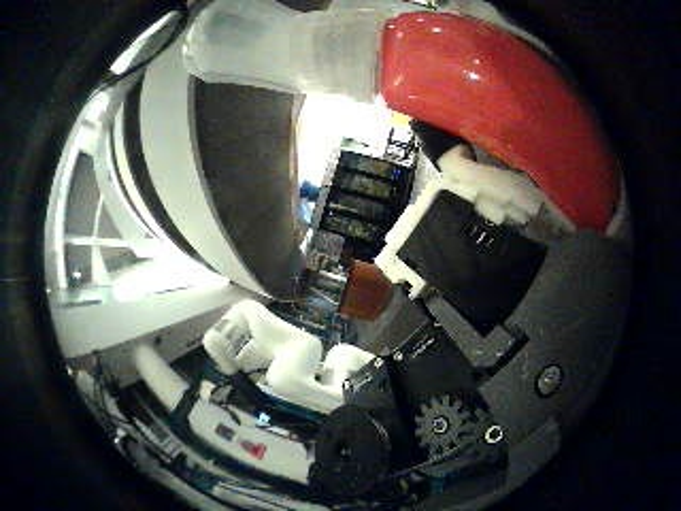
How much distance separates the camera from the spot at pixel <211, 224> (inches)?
It's roughly 59.3 inches from the lens.
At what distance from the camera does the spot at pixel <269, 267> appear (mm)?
Roughly 3077 millimeters.
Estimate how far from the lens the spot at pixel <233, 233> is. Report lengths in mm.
1839 millimeters, roughly.
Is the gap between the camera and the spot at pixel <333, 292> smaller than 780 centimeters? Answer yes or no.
yes
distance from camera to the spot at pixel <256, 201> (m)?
Roughly 2.073 meters.
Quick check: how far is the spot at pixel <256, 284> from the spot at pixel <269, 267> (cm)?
Looks like 42.4 centimeters.
